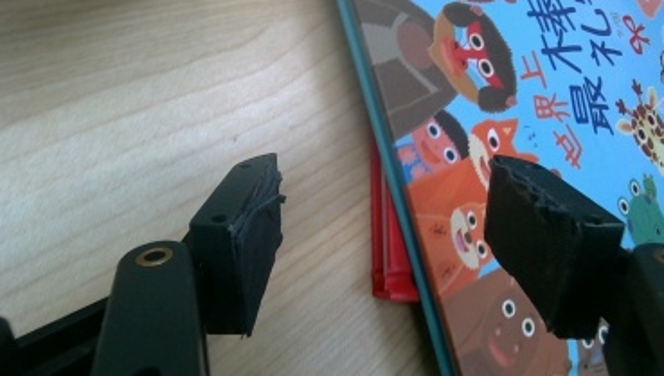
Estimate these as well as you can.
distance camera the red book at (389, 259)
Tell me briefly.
The red book at (389, 259) sits 4.7 inches from the camera.
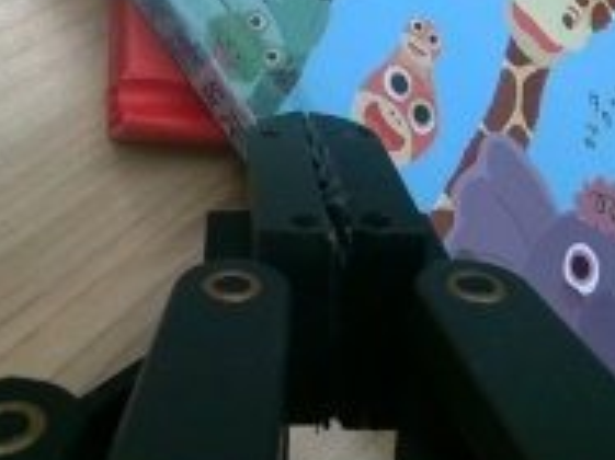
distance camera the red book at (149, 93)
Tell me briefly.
The red book at (149, 93) sits 4.2 inches from the camera.
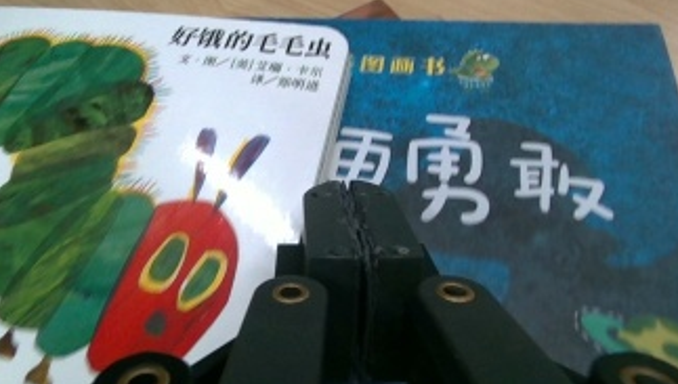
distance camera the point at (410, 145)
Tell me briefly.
The point at (410, 145) sits 5.1 inches from the camera.
